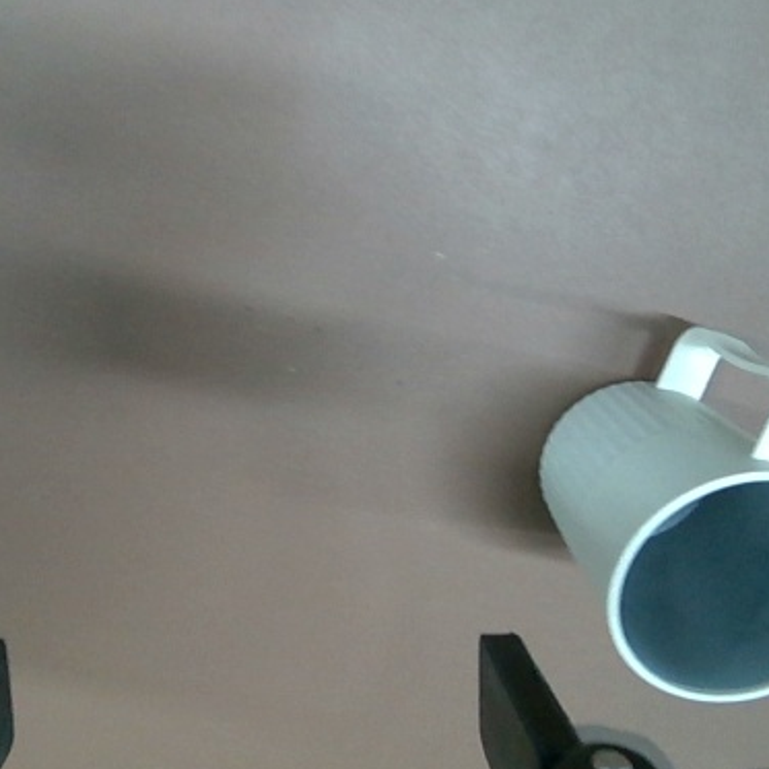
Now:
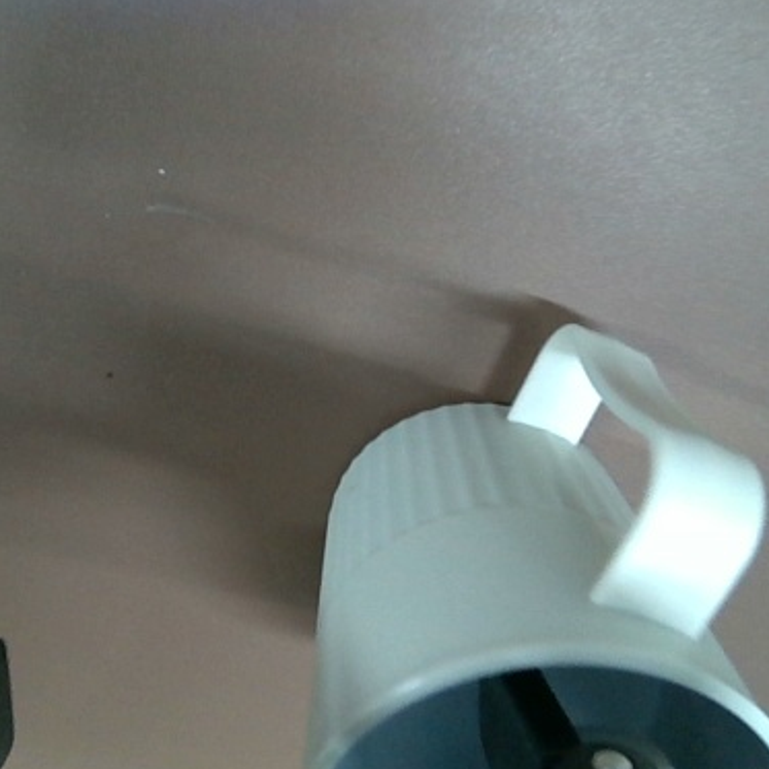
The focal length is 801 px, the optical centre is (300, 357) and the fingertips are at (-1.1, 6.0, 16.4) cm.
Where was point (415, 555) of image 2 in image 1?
[641, 455]
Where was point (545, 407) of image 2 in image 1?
[679, 378]
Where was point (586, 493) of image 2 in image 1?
[719, 421]
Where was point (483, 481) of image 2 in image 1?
[663, 416]
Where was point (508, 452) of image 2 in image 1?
[668, 402]
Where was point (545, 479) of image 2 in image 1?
[695, 413]
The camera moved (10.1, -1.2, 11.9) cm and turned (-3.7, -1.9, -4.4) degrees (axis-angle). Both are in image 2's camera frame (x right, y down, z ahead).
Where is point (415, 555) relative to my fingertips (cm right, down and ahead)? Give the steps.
Same point in image 1: (641, 455)
Lens distortion: small
Without the rotation = (641, 455) rotated by (3.7, 1.9, 4.4) degrees = (664, 431)
Shift in x = 664 - 415 = 249 px
Pixels from centre = 664 - 300 = 364 px
Depth = (focal length × move right - pixels from centre × move ahead) / shift = (801 × 10.1 - 364 × 11.9) / 249 = (8090.1 - 4331.6) / 249 = 3758.5 / 249 = 15.1 cm
Right of the camera = (x - centre x) × depth / focal length = (415 - 300) × 15.1 / 801 = 2.2 cm
Down from the camera = (y - centre y) × depth / focal length = (555 - 357) × 15.1 / 801 = 3.7 cm
From the fingertips = (right, down, depth) - fingertips = (2.2, 3.7, 15.1) - (-1.1, 6.0, 16.4) = (3.3, -2.3, -1.3) cm
Between the fingers? no
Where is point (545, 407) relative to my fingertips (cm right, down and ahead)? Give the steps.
Same point in image 1: (679, 378)
Lens distortion: small
Without the rotation = (679, 378) rotated by (3.7, 1.9, 4.4) degrees = (711, 357)
Shift in x = 711 - 545 = 166 px
Pixels from centre = 711 - 300 = 411 px
Depth = (focal length × move right - pixels from centre × move ahead) / shift = (801 × 10.1 - 411 × 11.9) / 166 = (8090.1 - 4890.9) / 166 = 3199.2 / 166 = 19.3 cm
Right of the camera = (x - centre x) × depth / focal length = (545 - 300) × 19.3 / 801 = 5.9 cm
Down from the camera = (y - centre y) × depth / focal length = (407 - 357) × 19.3 / 801 = 1.2 cm
From the fingertips = (right, down, depth) - fingertips = (5.9, 1.2, 19.3) - (-1.1, 6.0, 16.4) = (7.0, -4.8, 2.9) cm
Between the fingers? no
